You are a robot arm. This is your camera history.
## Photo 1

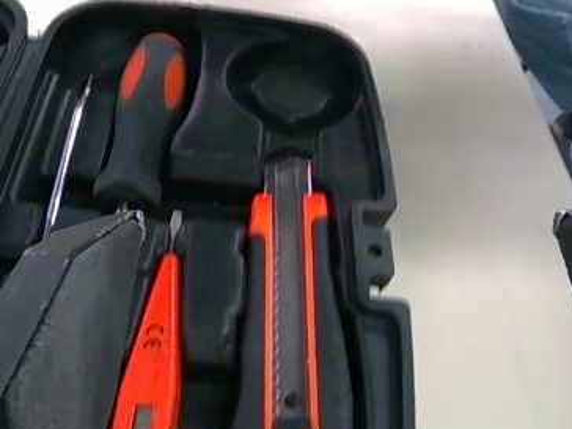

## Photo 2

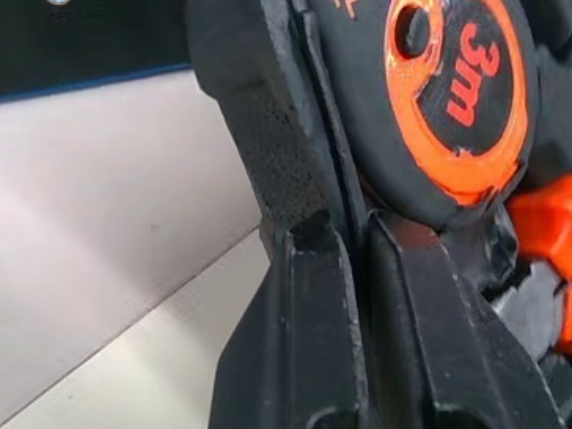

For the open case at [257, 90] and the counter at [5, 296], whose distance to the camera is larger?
The counter.
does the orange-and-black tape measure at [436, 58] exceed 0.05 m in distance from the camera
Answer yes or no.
Yes.
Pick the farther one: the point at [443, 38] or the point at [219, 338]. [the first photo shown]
The point at [443, 38].
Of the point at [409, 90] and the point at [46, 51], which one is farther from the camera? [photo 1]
The point at [409, 90].
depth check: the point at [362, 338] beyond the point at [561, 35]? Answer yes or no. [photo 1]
No.
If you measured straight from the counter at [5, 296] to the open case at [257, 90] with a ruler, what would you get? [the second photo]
About 0.142 m.
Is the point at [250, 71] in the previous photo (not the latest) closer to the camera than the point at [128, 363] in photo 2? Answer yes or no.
No.
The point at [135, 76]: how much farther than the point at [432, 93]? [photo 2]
About 0.198 m.
